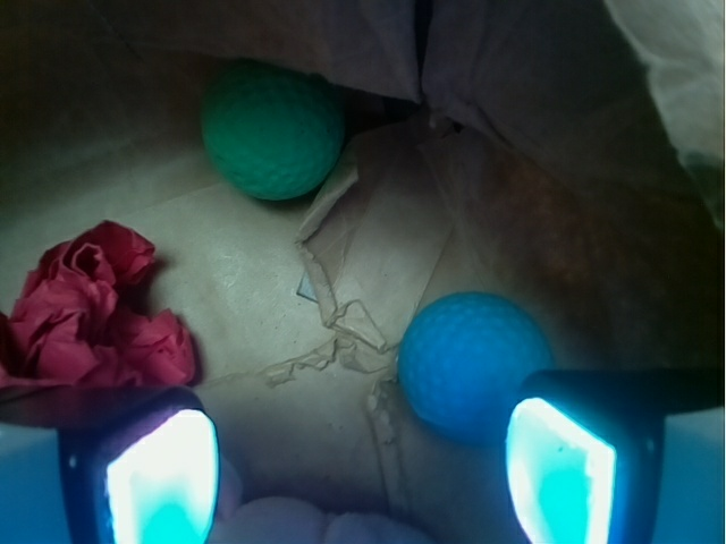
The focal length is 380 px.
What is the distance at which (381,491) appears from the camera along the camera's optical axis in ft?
0.414

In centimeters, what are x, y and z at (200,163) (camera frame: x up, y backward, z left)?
(4.3, -13.9, 5.5)

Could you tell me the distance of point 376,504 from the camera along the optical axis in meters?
0.125

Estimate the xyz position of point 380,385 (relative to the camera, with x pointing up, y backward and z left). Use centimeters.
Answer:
(-3.8, -13.2, -1.3)

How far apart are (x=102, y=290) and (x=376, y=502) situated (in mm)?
109

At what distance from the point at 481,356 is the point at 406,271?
0.170ft

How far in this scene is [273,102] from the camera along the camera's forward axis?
10.8cm

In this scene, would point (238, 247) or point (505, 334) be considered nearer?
point (505, 334)

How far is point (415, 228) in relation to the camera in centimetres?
14.5

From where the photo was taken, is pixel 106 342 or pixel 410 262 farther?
pixel 410 262

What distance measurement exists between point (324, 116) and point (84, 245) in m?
0.079

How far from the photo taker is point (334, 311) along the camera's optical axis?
0.135 m

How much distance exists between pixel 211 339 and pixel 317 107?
85mm

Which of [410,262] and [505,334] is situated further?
[410,262]

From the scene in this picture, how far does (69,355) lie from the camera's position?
0.085m

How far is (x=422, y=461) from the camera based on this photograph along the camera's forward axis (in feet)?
0.421

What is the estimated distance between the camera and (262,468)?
12.4 centimetres

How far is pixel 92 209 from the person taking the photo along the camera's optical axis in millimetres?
132

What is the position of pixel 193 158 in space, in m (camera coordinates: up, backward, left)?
(0.045, -0.138, 0.057)

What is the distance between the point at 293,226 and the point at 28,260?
97 millimetres
